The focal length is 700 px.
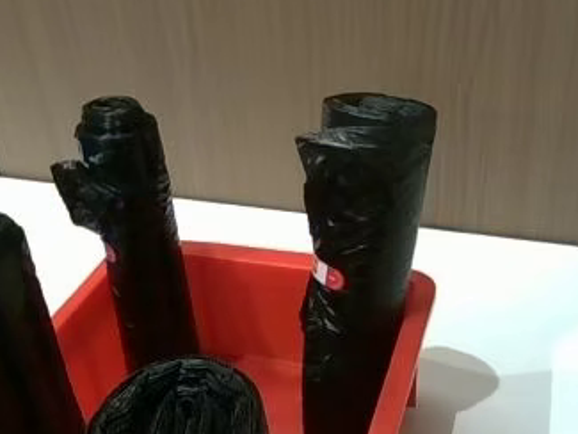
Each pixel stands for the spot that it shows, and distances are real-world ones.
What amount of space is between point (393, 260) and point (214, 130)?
0.279 metres

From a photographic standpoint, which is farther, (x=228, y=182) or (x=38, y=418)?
(x=228, y=182)

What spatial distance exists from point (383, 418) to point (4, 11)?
0.466m

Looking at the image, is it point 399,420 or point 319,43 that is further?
point 319,43

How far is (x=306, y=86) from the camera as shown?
0.501m

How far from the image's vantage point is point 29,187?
632 mm

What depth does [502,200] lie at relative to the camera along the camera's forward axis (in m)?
0.493

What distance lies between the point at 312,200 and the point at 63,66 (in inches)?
13.82

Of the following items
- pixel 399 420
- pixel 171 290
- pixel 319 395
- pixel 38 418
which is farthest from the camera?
pixel 171 290

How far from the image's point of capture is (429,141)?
287mm

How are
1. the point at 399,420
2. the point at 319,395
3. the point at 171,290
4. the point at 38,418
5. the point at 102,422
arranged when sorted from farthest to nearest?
the point at 171,290 → the point at 319,395 → the point at 399,420 → the point at 38,418 → the point at 102,422

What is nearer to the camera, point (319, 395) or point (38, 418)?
point (38, 418)

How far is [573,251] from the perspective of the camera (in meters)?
0.481

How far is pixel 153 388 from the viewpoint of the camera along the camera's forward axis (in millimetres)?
159

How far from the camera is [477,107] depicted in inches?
18.40

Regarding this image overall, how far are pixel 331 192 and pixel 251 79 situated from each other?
24.6 cm

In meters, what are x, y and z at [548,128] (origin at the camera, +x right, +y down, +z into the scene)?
(0.160, -0.054, 0.458)

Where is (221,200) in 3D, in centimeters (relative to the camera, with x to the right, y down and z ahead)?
(-5.6, -1.3, 57.8)

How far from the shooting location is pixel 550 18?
0.426m

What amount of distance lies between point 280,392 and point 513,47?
9.76 inches

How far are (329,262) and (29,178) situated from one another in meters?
0.434

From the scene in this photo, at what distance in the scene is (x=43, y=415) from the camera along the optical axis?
0.249m

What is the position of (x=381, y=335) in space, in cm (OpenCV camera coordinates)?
(4.1, 5.3, 31.7)
